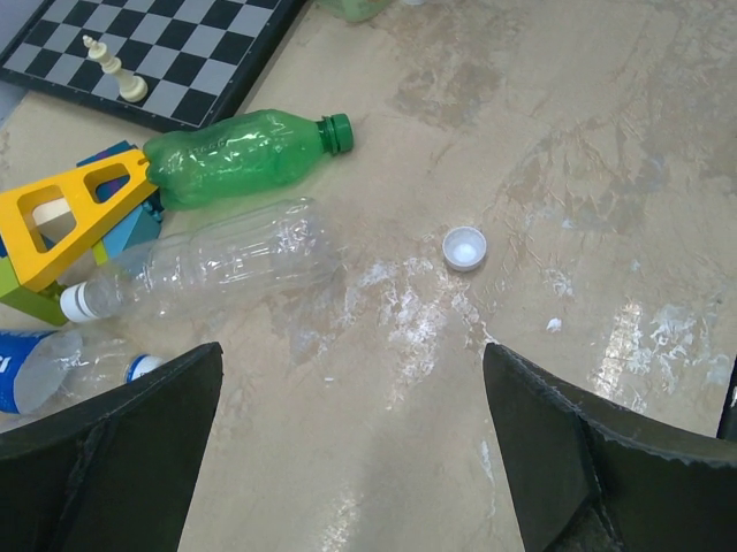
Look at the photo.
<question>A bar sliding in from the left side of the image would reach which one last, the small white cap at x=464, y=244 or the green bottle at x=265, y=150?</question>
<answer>the small white cap</answer>
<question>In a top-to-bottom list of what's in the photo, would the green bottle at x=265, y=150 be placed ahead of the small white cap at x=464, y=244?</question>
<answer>yes</answer>
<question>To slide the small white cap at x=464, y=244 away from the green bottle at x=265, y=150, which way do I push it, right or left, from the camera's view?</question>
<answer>right</answer>
